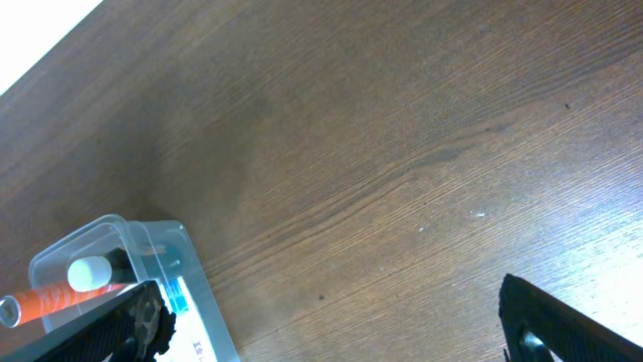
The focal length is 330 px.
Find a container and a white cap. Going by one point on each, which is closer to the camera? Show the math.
Container: at (155, 241), depth ≈ 33.7 cm
White cap: at (90, 269), depth ≈ 29.5 cm
Comparison: 29.5 < 33.7
Closer: white cap
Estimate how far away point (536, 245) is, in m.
0.30
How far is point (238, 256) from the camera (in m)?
0.38
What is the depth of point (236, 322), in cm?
37.7
